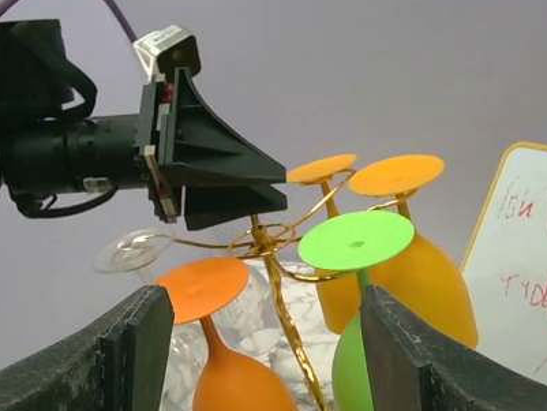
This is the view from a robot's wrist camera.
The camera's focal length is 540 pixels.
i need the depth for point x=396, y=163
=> Roughly 441 millimeters.
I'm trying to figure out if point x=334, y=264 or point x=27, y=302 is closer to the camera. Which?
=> I'd say point x=334, y=264.
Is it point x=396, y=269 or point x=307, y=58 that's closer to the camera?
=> Point x=396, y=269 is closest.
